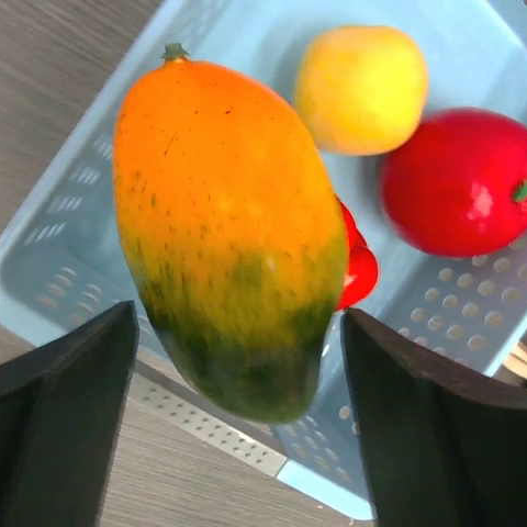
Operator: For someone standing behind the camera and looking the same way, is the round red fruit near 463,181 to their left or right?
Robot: right
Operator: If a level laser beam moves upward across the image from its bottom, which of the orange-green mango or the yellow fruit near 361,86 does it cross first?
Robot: the orange-green mango
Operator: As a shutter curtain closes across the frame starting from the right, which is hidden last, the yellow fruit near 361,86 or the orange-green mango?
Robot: the orange-green mango
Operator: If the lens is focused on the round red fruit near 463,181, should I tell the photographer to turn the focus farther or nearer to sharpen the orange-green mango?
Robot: nearer
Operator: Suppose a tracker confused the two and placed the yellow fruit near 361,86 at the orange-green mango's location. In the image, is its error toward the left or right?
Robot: left
